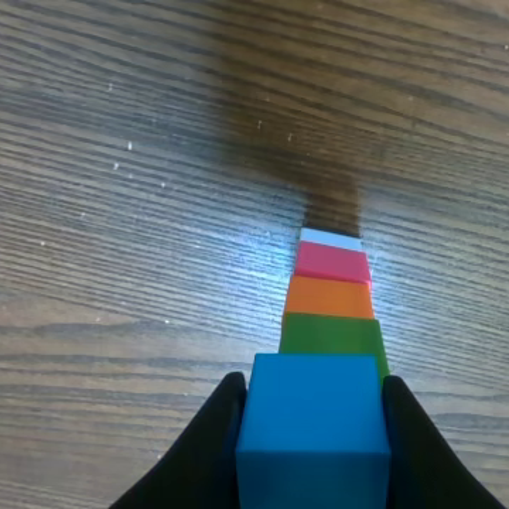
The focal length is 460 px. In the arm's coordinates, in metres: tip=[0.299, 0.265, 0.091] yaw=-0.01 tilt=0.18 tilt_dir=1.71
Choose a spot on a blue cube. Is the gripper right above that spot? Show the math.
Blue cube: at (313, 416)
Going straight down, the gripper lands at: (311, 401)
Error right in the image ~ 0.001 m
Error up in the image ~ 0.010 m (measured in the arm's xy plane; from this camera angle, the point appears below the landing spot)
Image right, in the arm's axes = (cos(yaw), sin(yaw)) = (cos(-0.01), sin(-0.01)) = (1.000, -0.010)
Image up, in the arm's axes = (-sin(yaw), cos(yaw)) = (0.010, 1.000)
Move = error right * image right + error up * image up = 0.001 * (1.000, -0.010) + 0.010 * (0.010, 1.000) = (0.001, 0.010) m
Target = tip + move = (0.299, 0.265) + (0.001, 0.010) = (0.300, 0.275) m
Length of the move = sqrt(0.001**2 + 0.010**2) = 0.010 m
Lined up (within 0.02 m)? 0.010 < 0.02, so yes
